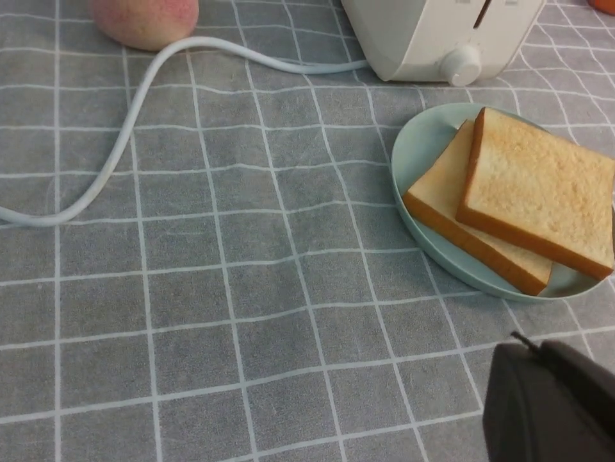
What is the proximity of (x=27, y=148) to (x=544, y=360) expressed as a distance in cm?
34.2

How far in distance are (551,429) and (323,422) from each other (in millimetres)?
238

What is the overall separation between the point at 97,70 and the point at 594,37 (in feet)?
1.65

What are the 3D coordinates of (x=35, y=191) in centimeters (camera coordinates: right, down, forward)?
(-16.1, -2.3, 34.4)

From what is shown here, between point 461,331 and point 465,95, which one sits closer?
point 461,331

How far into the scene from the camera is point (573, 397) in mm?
95

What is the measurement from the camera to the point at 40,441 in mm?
270

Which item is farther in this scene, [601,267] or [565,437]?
[601,267]

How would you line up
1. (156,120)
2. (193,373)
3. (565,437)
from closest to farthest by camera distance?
(565,437)
(193,373)
(156,120)

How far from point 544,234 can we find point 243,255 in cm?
19.5

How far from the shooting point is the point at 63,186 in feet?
1.15

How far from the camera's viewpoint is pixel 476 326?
1.211 feet

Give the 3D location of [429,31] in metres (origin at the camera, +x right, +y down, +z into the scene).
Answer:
(0.089, -0.146, 0.427)

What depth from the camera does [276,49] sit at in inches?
18.37

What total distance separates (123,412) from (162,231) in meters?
0.11

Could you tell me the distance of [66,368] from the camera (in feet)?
0.96

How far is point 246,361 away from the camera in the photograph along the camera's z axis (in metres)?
0.32

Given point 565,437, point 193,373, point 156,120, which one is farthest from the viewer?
point 156,120

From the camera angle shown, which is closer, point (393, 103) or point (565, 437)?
point (565, 437)

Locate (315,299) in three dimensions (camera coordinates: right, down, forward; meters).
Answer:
(0.005, 0.042, 0.354)

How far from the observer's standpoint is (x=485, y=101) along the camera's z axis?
49.4cm

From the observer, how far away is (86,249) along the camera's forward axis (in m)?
0.33

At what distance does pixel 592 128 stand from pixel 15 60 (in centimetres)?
46.9
